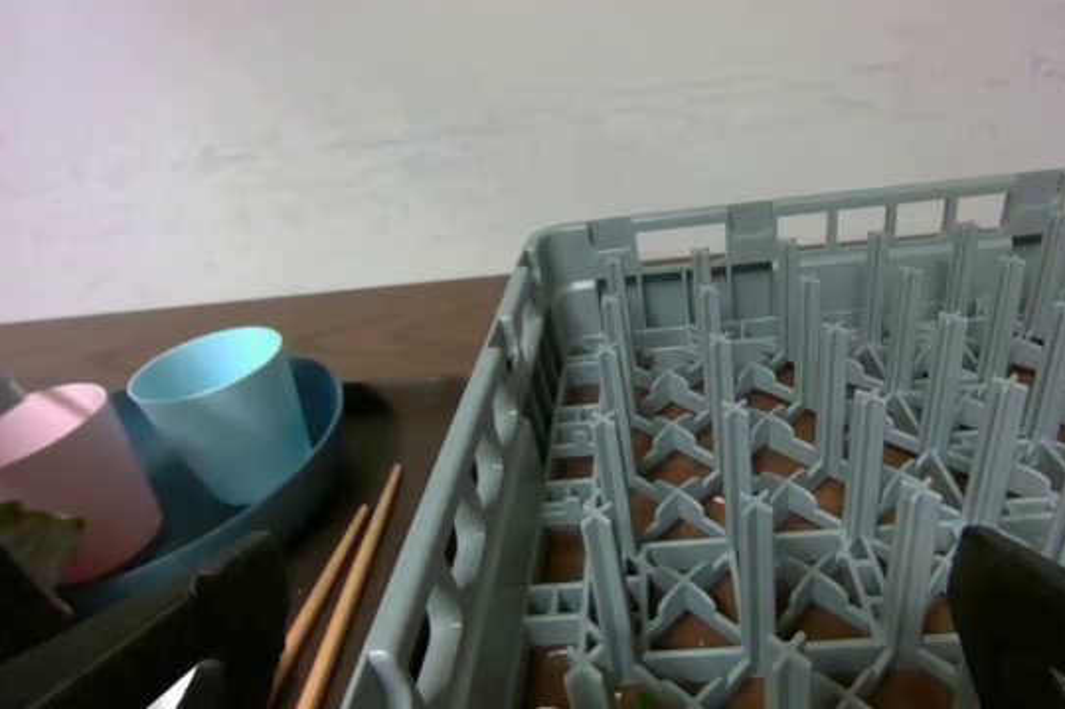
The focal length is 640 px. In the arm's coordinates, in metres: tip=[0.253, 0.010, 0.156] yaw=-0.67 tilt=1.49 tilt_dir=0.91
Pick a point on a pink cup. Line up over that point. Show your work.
Pink cup: at (70, 471)
Going straight down, the gripper lands: below the image
Offset right in the image ≈ -0.278 m
Offset up in the image ≈ 0.166 m
Image right, in the arm's axes = (cos(yaw), sin(yaw)) = (cos(-0.67), sin(-0.67)) = (0.784, -0.621)
Image up, in the arm's axes = (-sin(yaw), cos(yaw)) = (0.621, 0.784)
Move = offset right × image right + offset up × image up = -0.278 × (0.784, -0.621) + 0.166 × (0.621, 0.784) = (-0.115, 0.303) m
Target = tip + move = (0.253, 0.010) + (-0.115, 0.303) = (0.138, 0.313) m
Length of the move = √((-0.115)² + 0.303²) = 0.324 m
Lined up before the move (within 0.02 m)? 0.324 ≥ 0.02, so no
